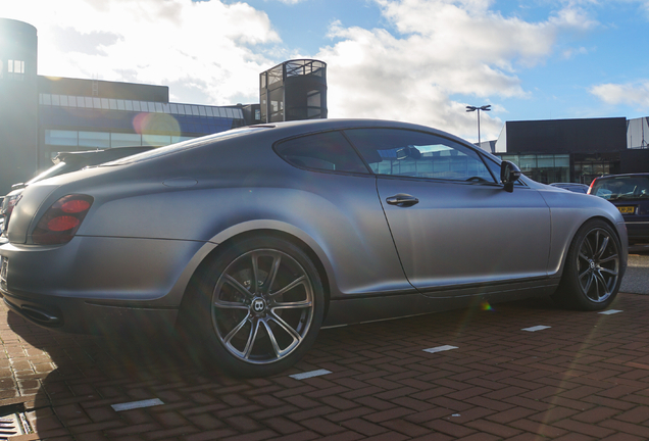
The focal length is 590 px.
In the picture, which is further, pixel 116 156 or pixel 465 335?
pixel 116 156

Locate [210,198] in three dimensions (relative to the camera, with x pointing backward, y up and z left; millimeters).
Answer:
(-3107, 116, 600)

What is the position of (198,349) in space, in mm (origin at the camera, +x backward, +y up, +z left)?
(-3117, -682, 666)

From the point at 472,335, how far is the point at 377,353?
2.99ft

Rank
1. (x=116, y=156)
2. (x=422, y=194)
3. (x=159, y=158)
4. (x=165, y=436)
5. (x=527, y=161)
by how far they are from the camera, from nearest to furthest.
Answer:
(x=165, y=436) → (x=159, y=158) → (x=422, y=194) → (x=116, y=156) → (x=527, y=161)

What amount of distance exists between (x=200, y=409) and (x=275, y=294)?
0.76m

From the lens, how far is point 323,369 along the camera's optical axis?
3490 millimetres

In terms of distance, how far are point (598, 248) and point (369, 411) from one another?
335cm

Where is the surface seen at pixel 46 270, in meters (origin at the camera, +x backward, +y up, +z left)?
(-2.89, -0.24, 1.36)

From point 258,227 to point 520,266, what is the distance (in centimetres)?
228

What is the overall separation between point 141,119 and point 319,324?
195 feet

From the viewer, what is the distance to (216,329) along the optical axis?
10.2ft

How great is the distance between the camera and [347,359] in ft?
12.1

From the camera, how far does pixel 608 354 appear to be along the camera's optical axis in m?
3.75

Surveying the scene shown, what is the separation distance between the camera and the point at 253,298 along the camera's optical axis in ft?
10.7

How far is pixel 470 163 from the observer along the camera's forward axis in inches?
175

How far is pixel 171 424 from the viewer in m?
2.62

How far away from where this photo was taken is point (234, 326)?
3250mm

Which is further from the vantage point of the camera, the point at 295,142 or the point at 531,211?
the point at 531,211

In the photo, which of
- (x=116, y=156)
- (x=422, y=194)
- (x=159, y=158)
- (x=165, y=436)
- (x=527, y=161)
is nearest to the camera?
(x=165, y=436)

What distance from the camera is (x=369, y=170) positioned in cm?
377

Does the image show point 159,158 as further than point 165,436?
Yes

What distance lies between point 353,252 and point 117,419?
1.57 m
